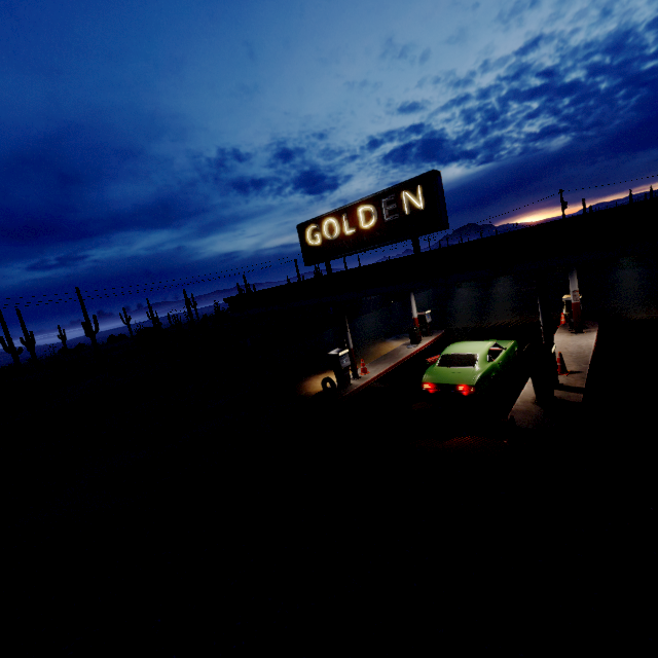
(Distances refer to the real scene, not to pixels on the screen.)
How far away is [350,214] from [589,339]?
1085 centimetres

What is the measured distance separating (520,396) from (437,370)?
2423 mm

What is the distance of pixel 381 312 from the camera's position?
3297 cm

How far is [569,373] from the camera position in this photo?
1037cm

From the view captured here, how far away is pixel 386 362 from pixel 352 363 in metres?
2.48

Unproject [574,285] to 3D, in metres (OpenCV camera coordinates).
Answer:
(10.31, -1.84, 13.84)

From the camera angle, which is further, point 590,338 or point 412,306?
point 412,306

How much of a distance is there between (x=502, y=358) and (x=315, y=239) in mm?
7642

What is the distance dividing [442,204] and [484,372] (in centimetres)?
501

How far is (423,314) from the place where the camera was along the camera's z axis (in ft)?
63.0

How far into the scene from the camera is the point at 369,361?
17562mm

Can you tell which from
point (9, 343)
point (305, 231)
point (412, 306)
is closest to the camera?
point (305, 231)

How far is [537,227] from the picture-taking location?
575 centimetres

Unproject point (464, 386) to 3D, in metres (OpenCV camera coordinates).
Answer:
(3.95, 1.67, 9.60)

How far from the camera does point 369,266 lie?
816 centimetres

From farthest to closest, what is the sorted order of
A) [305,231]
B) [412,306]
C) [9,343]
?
[9,343] > [412,306] > [305,231]

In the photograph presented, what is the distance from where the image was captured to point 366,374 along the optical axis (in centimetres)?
1477

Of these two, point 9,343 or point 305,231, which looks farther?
point 9,343

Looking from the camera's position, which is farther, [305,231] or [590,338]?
[590,338]

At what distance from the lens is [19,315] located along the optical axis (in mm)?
55844

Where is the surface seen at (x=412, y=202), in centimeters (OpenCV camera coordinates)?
(235, -356, 923)

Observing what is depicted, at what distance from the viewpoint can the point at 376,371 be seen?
14.9 m

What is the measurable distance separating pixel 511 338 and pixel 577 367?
5.64m
